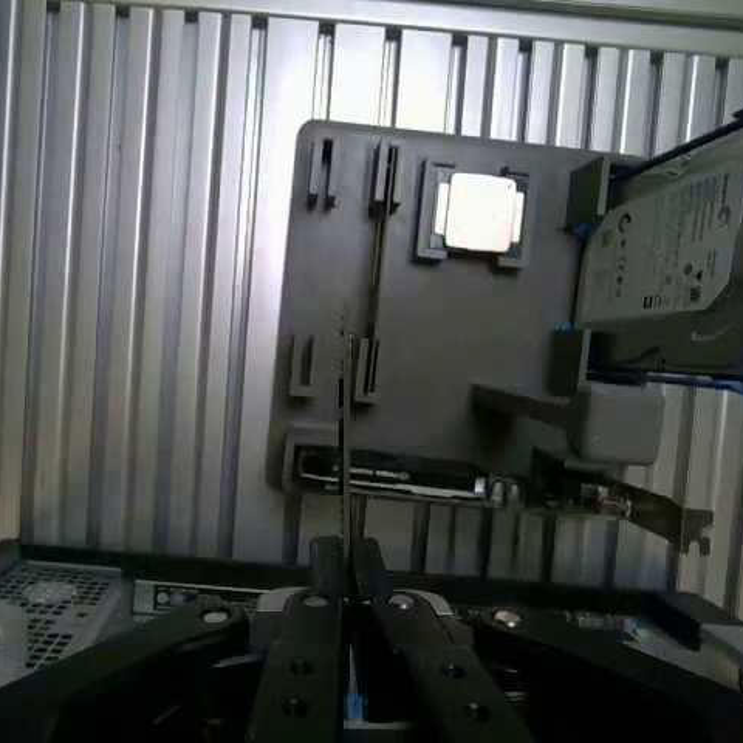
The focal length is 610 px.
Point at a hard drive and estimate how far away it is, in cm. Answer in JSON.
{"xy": [684, 270], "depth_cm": 26.3}
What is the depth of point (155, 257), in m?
0.357
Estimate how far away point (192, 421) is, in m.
0.361
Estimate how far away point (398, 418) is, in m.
0.358
